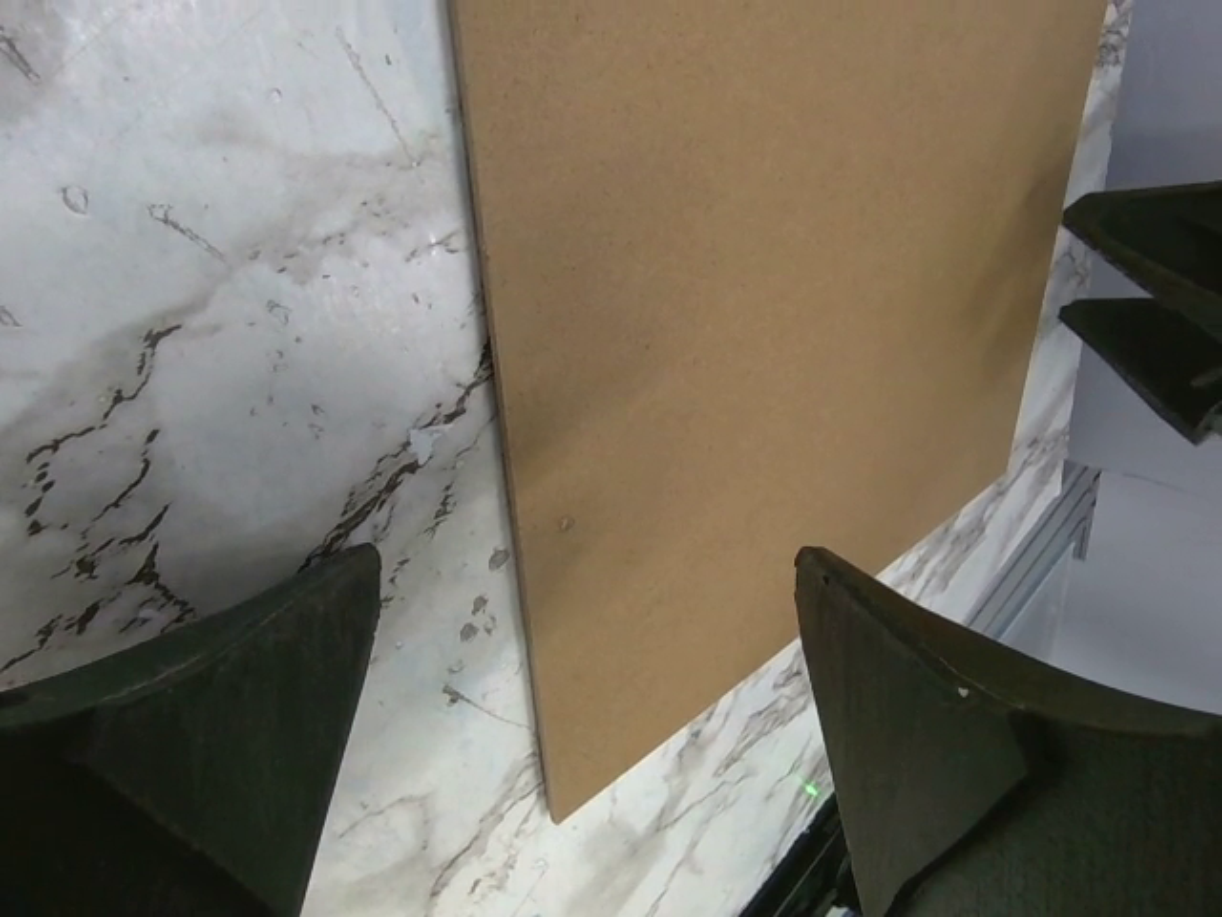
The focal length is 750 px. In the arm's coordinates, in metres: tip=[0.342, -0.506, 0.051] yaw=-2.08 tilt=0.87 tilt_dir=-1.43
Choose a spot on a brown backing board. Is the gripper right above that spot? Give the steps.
Brown backing board: at (766, 214)
Going straight down, the gripper lands at: (491, 511)
Error right in the picture: about 0.085 m
Error up in the picture: about 0.060 m
Picture right, in the arm's axes = (cos(yaw), sin(yaw)) = (cos(-2.08), sin(-2.08)) = (-0.487, -0.873)
Picture up, in the arm's axes = (-sin(yaw), cos(yaw)) = (0.873, -0.487)
Move = error right * picture right + error up * picture up = 0.085 * (-0.487, -0.873) + 0.060 * (0.873, -0.487) = (0.011, -0.103) m
Goal = tip + move = (0.342, -0.506) + (0.011, -0.103) = (0.353, -0.609) m
Length of the move = sqrt(0.011^2 + (-0.103)^2) = 0.104 m
Lined up (within 0.02 m)? 0.104 >= 0.02, so no
